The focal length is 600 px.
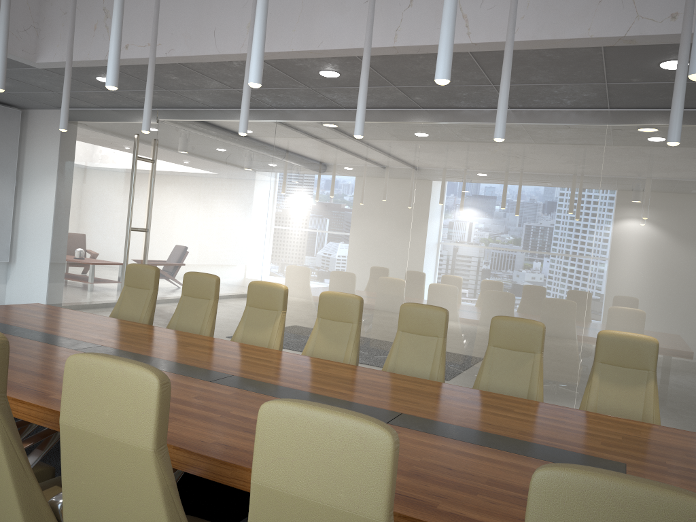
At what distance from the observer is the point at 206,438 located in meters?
2.83

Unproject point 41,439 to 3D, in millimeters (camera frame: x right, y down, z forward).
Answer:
(-1562, 908, 3068)

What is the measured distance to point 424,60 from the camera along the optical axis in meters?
5.21

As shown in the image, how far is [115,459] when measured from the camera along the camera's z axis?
2031mm

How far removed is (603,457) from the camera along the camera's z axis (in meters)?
3.15

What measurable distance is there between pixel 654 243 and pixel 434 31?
10.3 feet

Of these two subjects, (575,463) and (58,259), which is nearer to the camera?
(575,463)

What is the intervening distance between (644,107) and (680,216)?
1134 millimetres

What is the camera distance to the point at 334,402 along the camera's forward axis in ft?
12.1

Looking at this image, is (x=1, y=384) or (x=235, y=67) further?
(x=235, y=67)

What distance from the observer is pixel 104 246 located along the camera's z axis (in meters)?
9.13

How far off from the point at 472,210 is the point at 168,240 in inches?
173

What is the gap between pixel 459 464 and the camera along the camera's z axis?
2821 mm

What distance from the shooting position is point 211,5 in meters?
5.67

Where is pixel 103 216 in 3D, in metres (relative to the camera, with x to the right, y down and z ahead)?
(-3.71, -0.68, 9.15)

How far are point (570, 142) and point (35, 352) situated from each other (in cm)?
536

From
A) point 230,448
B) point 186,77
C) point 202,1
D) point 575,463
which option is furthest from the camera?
point 186,77

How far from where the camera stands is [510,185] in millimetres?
6621

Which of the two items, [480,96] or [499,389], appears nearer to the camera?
[499,389]

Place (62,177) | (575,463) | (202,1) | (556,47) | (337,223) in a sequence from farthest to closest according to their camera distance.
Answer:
(62,177) > (337,223) > (202,1) > (556,47) > (575,463)

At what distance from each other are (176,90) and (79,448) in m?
6.08

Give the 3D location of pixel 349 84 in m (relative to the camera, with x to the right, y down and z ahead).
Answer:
(0.02, -1.84, 6.27)

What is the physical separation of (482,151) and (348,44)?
234 centimetres
